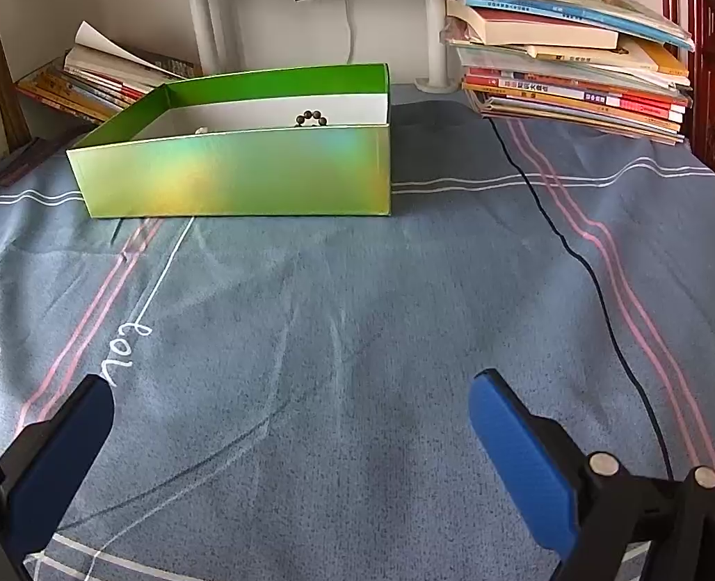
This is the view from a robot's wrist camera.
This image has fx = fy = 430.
Q: Give me the depth of the spot at x=308, y=284. I need it in cm.
A: 26.6
Q: Give me the depth of the spot at x=206, y=296. I need it in cm.
A: 26.0
Q: Give me the depth of the spot at x=346, y=102. I need it in cm.
A: 44.3
Q: Give me the depth of the spot at x=472, y=552. I need it in cm.
A: 14.3
Q: Give me the depth of the spot at x=316, y=321. I need it in cm.
A: 24.3
Q: Give me the depth of the spot at x=526, y=549. I need it in cm.
A: 14.1
